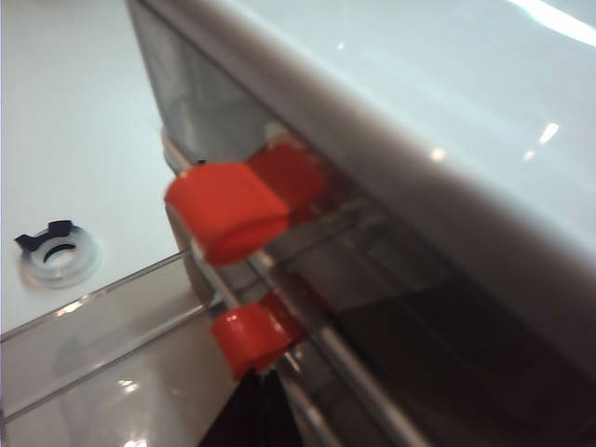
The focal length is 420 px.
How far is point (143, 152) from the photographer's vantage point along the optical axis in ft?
1.34

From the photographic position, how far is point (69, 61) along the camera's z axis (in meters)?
0.51

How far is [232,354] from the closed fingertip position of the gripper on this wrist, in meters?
0.01

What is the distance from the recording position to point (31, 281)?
31.3 cm

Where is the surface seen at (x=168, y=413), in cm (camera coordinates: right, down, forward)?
(-8.1, 11.5, 25.5)

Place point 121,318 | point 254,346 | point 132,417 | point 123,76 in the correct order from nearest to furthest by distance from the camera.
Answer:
point 254,346 → point 132,417 → point 121,318 → point 123,76

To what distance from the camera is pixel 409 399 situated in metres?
0.08

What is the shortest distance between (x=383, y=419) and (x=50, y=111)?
0.49 meters

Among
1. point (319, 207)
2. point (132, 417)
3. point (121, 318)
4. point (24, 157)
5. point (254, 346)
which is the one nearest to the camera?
point (319, 207)

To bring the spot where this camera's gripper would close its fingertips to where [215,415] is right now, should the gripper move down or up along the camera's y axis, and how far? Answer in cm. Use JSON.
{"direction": "down", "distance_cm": 7.9}

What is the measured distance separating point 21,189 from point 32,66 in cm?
21.8

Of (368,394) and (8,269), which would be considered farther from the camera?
(8,269)

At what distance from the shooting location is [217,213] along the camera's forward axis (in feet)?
0.23

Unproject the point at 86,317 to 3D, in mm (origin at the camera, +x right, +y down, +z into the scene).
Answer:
(-151, 66, 296)

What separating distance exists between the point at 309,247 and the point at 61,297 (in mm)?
281

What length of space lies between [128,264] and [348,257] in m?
0.28

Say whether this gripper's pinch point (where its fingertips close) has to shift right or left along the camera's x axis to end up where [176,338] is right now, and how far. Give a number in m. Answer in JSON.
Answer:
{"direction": "left", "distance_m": 0.077}

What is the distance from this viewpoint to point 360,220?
0.238 feet

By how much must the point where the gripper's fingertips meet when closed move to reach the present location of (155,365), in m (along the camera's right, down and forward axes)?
(-0.087, 0.055, 0.178)

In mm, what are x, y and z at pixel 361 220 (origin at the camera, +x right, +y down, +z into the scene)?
(10, 0, 72)

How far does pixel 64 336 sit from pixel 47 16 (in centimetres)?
51.5

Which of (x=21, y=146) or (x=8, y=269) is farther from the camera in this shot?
(x=21, y=146)

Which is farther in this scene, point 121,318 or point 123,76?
point 123,76

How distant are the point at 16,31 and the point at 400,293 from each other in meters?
0.69

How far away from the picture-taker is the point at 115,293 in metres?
0.31

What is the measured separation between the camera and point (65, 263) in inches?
12.72

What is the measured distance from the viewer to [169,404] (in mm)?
258
